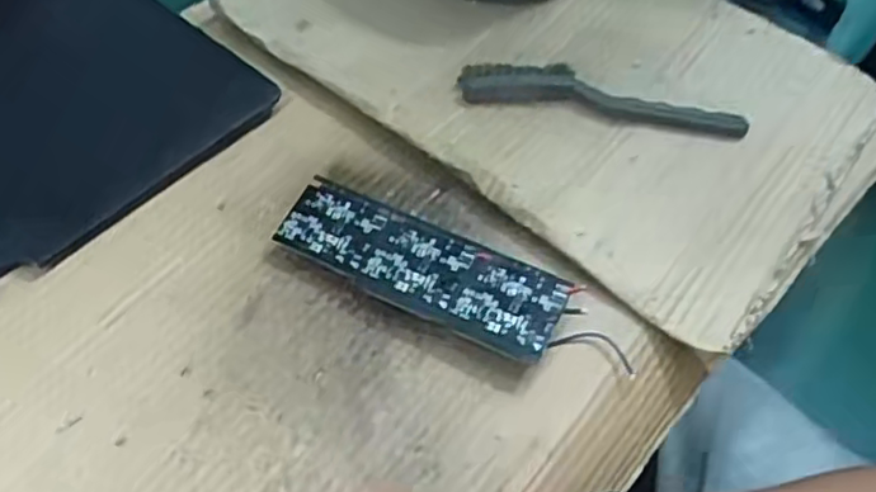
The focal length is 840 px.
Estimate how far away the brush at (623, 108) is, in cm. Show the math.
Edges: (457, 79), (744, 117)
Real size parallel to the image plane ~ 17.7 cm
Apparent size = sqrt((744 - 457)**2 + (117 - 79)**2) = 290 px
Distance = focal length * real size / apparent size = 840 * 17.7 / 290 = 51.3 cm
